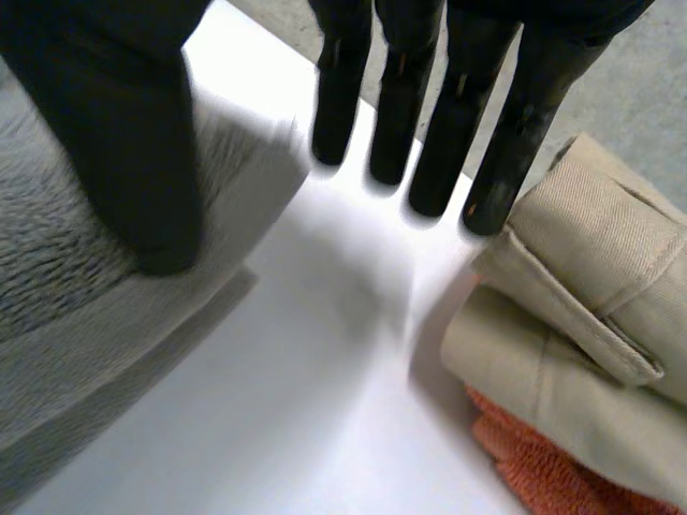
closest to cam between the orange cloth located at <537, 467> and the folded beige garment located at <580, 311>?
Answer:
The folded beige garment.
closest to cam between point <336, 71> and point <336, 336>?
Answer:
Point <336, 71>.
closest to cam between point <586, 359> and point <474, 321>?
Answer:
Point <586, 359>.
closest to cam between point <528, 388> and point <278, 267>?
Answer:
Point <528, 388>.
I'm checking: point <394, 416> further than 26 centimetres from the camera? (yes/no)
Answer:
No.
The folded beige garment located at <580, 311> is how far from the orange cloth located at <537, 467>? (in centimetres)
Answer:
6.4 centimetres.
